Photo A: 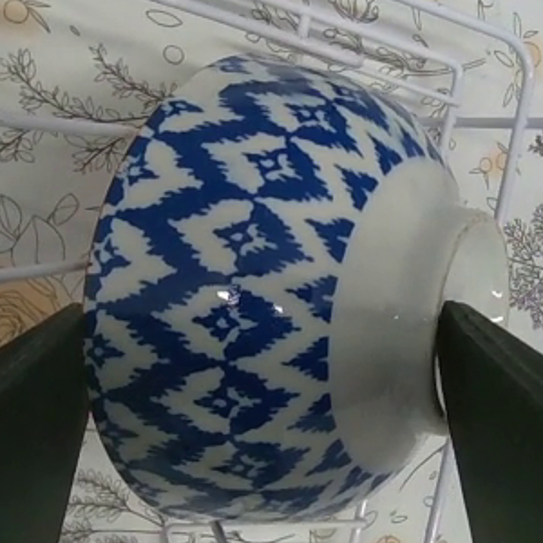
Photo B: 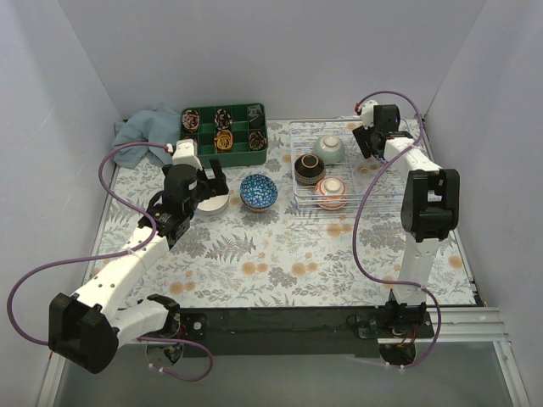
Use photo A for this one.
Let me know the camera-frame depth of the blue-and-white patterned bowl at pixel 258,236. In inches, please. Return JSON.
{"estimate_in": 5.0}
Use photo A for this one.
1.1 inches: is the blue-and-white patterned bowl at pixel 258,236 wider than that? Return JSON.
{"estimate": true}
